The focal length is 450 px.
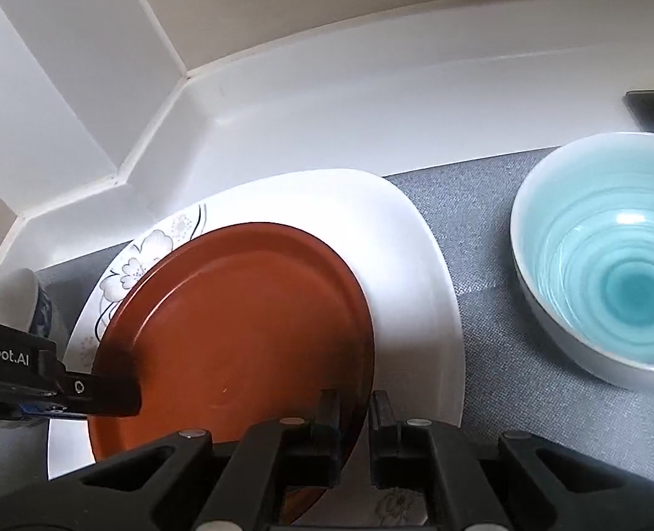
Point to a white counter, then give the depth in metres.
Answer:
[369, 89], 0.362 metres

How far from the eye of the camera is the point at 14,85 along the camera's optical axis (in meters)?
0.256

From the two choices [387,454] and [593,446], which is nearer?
[387,454]

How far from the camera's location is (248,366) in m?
0.189

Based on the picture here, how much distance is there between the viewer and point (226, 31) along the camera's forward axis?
1.203 feet

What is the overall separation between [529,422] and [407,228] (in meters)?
0.096

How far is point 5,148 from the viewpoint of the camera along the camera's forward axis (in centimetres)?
30.1

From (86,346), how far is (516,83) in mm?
337

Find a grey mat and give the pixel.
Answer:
(583, 433)

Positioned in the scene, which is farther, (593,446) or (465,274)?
(465,274)

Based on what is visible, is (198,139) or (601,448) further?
(198,139)

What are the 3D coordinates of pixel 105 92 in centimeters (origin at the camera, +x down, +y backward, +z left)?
(-13.2, -30.5, 16.8)

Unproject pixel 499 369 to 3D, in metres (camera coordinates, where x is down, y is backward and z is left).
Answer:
(0.043, -0.181, -0.072)

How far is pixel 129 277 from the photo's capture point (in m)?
0.261

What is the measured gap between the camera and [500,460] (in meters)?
0.081

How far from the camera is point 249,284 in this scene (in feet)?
0.668

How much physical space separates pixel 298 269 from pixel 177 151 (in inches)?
9.29

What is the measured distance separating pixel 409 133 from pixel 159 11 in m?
0.252

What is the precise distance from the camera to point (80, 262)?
340 millimetres
